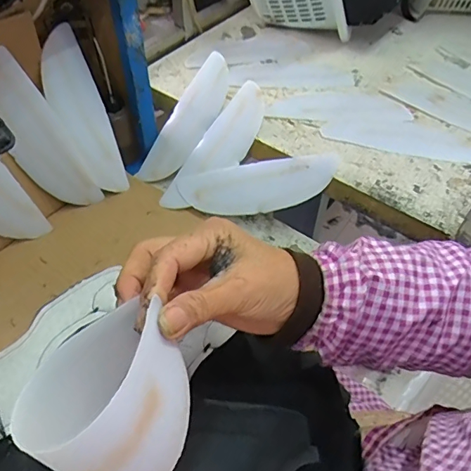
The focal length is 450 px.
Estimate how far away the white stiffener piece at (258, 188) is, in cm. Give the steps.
Edges: (180, 194), (338, 166)
True size ≈ 21.9 cm
Apparent size = sqrt((338 - 180)^2 + (194 - 166)^2) = 160 px
Depth = focal length * true size / apparent size = 450 * 21.9 / 160 = 61.6 cm
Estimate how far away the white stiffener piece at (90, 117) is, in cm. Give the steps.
Edges: (51, 31), (118, 192)
True size ≈ 23.4 cm
Apparent size = sqrt((118 - 51)^2 + (192 - 31)^2) = 174 px
Depth = focal length * true size / apparent size = 450 * 23.4 / 174 = 60.5 cm
